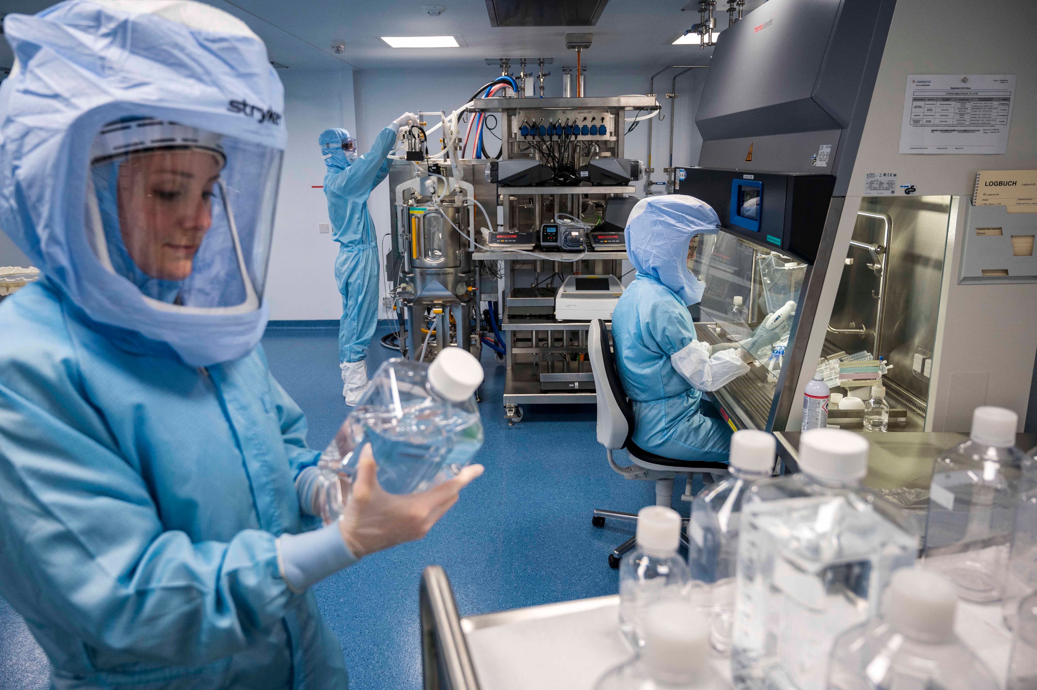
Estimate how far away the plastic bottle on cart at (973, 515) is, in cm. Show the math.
Opposite edges: (991, 406), (961, 597)
True size: about 29.7 cm
Size in pixels = sqrt((991 - 961)^2 + (597 - 406)^2) = 193 px
Focal length: about 650 px
Depth = focal length * true size / size in pixels = 650 * 29.7 / 193 = 100.0 cm
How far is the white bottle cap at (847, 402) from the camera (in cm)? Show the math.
Opposite edges: (830, 401), (865, 405)
True size: about 9.5 cm
Size in pixels = sqrt((865 - 830)^2 + (405 - 401)^2) = 35 px
Depth = focal length * true size / size in pixels = 650 * 9.5 / 35 = 176.4 cm
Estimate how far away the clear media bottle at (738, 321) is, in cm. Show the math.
Opposite edges: (733, 297), (745, 339)
True size: about 19.3 cm
Size in pixels = sqrt((745 - 733)^2 + (339 - 297)^2) = 44 px
Depth = focal length * true size / size in pixels = 650 * 19.3 / 44 = 285.1 cm
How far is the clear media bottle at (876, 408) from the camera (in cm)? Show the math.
Opposite edges: (880, 384), (875, 430)
True size: about 13.0 cm
Size in pixels = sqrt((880 - 875)^2 + (430 - 384)^2) = 46 px
Depth = focal length * true size / size in pixels = 650 * 13.0 / 46 = 183.7 cm
